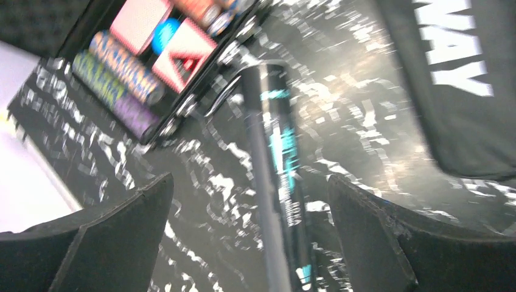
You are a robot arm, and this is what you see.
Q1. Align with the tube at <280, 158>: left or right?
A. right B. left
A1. A.

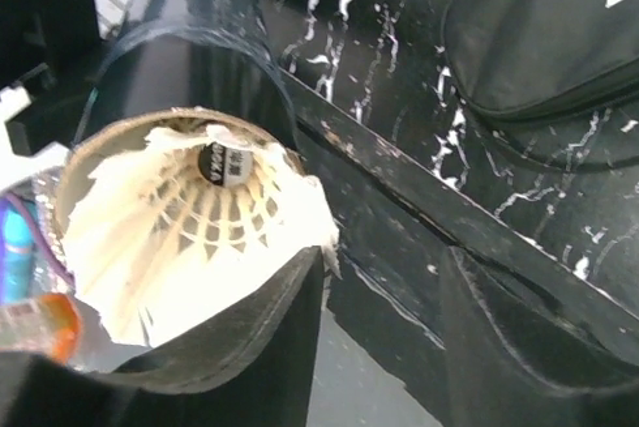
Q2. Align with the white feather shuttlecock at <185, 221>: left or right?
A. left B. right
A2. A.

